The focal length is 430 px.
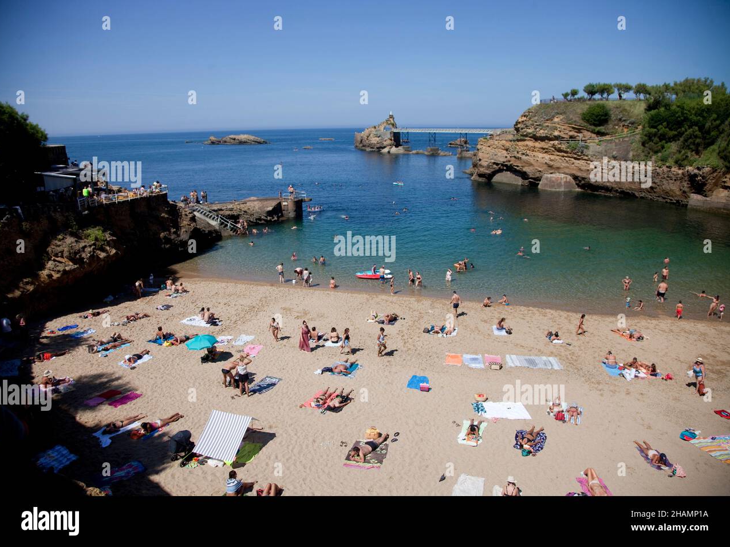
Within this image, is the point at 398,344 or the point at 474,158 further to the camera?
the point at 474,158

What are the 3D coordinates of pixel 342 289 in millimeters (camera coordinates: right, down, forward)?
(-1308, 954, 25108)

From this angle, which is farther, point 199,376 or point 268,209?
point 268,209

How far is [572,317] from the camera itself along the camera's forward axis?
2034cm

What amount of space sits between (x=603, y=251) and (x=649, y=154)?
25.1 meters

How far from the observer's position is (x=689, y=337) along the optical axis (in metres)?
18.3

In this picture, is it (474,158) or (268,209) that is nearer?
(268,209)

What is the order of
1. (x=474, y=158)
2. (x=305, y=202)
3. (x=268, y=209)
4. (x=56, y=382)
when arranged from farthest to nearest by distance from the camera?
(x=474, y=158)
(x=305, y=202)
(x=268, y=209)
(x=56, y=382)

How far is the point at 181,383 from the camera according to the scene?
1415 centimetres

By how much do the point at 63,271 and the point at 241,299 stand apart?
27.0 feet

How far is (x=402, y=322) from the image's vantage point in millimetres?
19673

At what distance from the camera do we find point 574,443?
11.3 metres

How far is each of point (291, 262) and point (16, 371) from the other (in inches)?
698

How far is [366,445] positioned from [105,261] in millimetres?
18842

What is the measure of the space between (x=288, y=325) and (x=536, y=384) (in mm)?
10464

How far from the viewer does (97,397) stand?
13196 millimetres

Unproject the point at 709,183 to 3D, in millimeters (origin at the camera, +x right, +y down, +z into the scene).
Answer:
(34372, -8993, 42903)

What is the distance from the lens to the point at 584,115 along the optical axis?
53.7m

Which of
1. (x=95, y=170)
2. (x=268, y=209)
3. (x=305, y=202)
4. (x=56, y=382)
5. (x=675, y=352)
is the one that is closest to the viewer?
(x=56, y=382)

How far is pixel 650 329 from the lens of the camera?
1898cm

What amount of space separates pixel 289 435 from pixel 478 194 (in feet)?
165

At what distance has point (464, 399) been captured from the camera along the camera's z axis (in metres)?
13.3

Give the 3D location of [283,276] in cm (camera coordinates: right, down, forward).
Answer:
(-517, 20, 2731)
